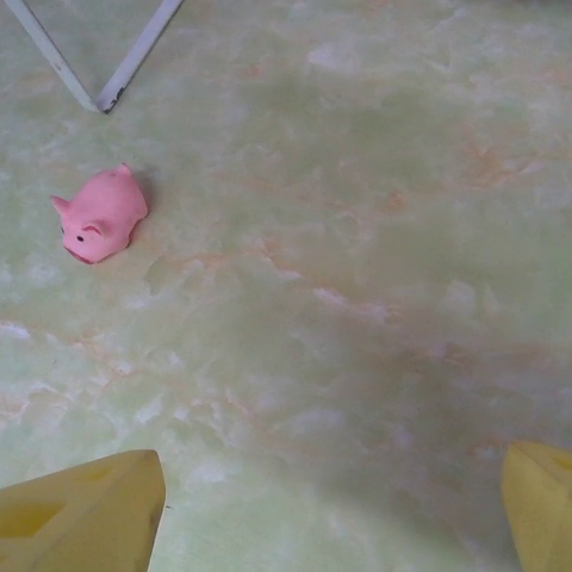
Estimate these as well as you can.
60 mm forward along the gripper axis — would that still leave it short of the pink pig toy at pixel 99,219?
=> yes
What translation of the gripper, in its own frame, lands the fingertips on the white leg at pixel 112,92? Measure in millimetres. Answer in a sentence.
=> Shift 127 mm to the left, 62 mm up and 227 mm forward.
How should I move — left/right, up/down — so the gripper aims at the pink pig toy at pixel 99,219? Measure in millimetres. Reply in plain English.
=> 106 mm to the left and 11 mm up to line up with the pink pig toy at pixel 99,219.
